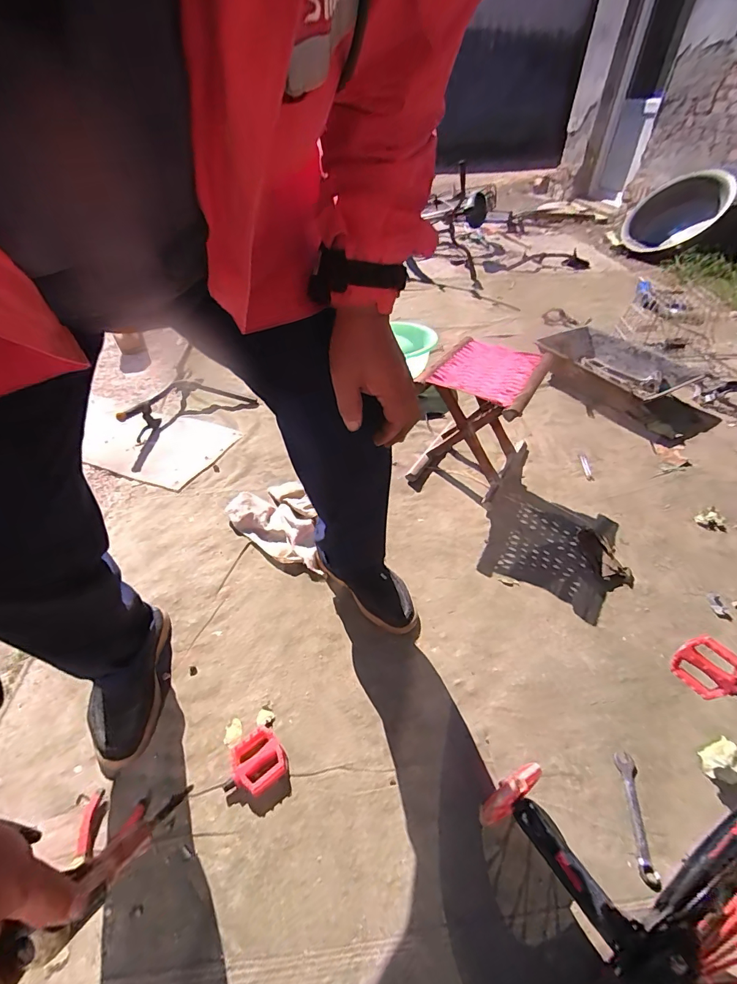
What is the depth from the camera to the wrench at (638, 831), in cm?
58.9
